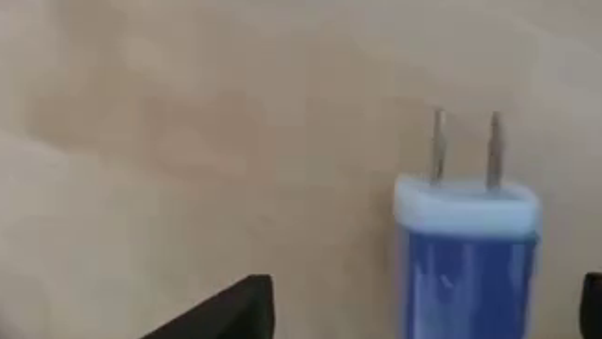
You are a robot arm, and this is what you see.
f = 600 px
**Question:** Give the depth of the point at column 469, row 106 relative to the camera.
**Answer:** About 5.6 in.

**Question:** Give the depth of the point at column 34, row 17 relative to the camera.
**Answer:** About 5.5 in.

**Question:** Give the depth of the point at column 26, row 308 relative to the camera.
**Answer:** About 6.0 in.

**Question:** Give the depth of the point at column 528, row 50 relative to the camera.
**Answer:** About 5.5 in.

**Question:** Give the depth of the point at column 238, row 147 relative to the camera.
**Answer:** About 5.7 in.

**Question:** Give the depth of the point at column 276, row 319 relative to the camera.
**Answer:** About 6.0 in.

